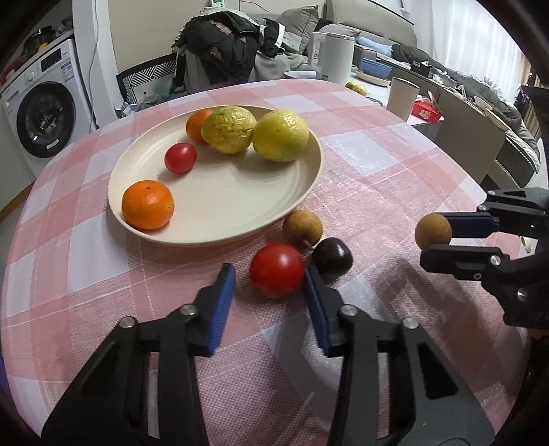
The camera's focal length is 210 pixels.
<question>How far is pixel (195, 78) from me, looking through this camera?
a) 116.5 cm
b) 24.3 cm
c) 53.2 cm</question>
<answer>a) 116.5 cm</answer>
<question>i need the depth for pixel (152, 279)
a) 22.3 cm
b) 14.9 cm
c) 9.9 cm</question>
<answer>b) 14.9 cm</answer>
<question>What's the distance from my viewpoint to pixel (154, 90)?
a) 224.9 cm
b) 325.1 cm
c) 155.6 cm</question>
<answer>c) 155.6 cm</answer>
